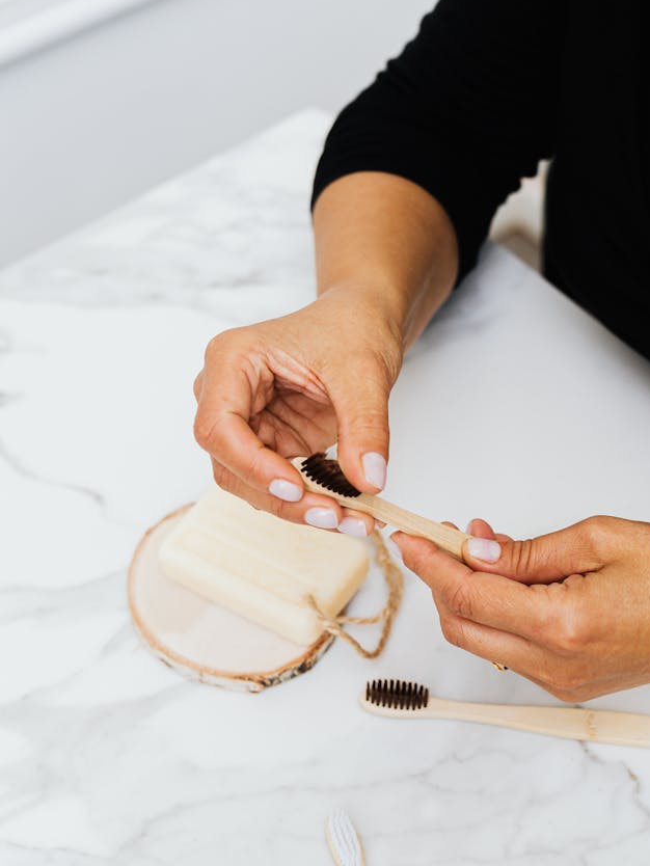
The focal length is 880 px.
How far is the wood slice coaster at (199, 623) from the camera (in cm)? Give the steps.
Edges: (143, 536), (292, 679)
Real size: about 15.1 cm
Apparent size = sqrt((292 - 143)^2 + (679 - 536)^2) = 207 px
Depth = focal length * real size / apparent size = 880 * 15.1 / 207 = 64.2 cm
